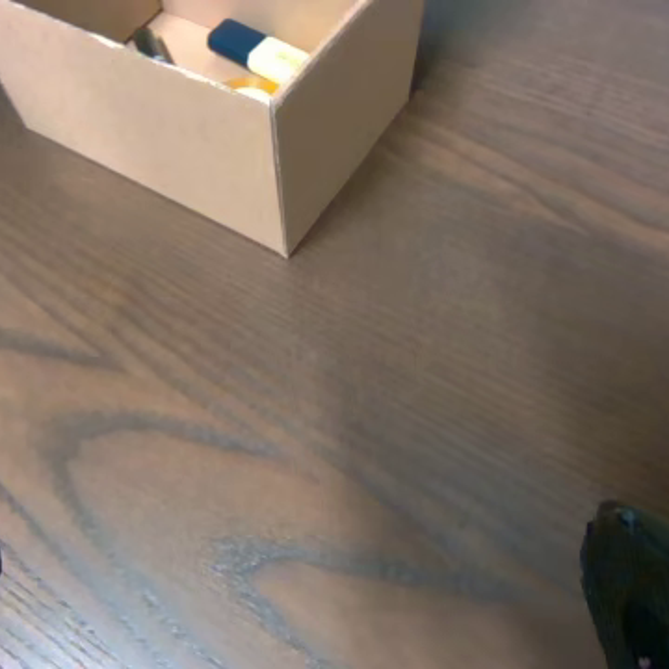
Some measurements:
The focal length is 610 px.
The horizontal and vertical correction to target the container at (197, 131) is 3.9cm to the left and 4.2cm up.
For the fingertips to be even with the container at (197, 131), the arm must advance 20.4cm.
